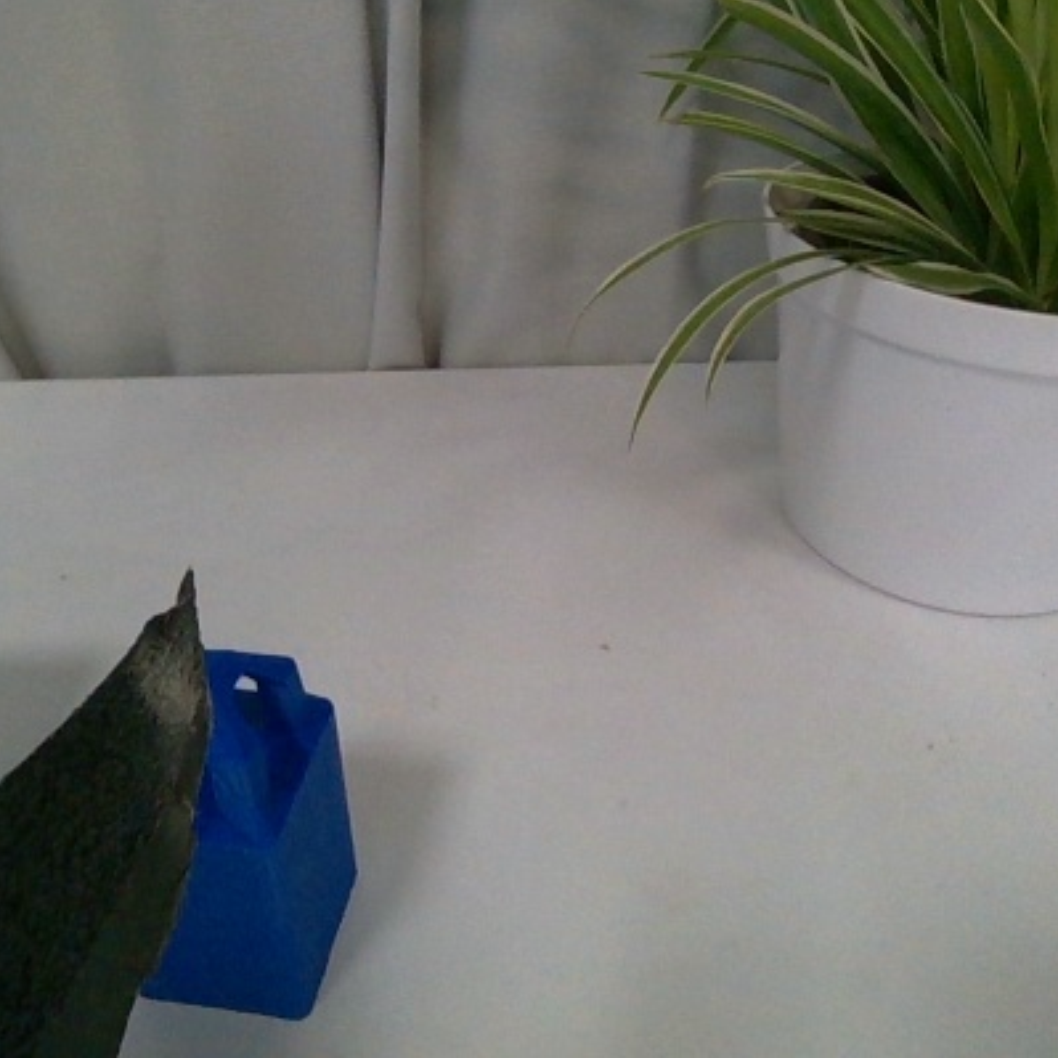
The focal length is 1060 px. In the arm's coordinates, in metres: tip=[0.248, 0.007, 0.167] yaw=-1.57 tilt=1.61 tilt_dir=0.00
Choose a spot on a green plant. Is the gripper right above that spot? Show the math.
Green plant: at (1046, 117)
Going straight down, the gripper lands: below the image
Offset right in the image ~ 0.143 m
Offset up in the image ~ 0.244 m
Image right, in the arm's axes = (cos(yaw), sin(yaw)) = (cos(-1.57), sin(-1.57)) = (0.001, -1.000)
Image up, in the arm's axes = (-sin(yaw), cos(yaw)) = (1.000, 0.001)
Move = offset right * image right + offset up * image up = 0.143 * (0.001, -1.000) + 0.244 * (1.000, 0.001) = (0.244, -0.143) m
Target = tip + move = (0.248, 0.007) + (0.244, -0.143) = (0.492, -0.136) m
Distance to move = sqrt(0.244**2 + (-0.143)**2) = 0.283 m
Lined up (within 0.02 m)? 0.283 >= 0.02, so no
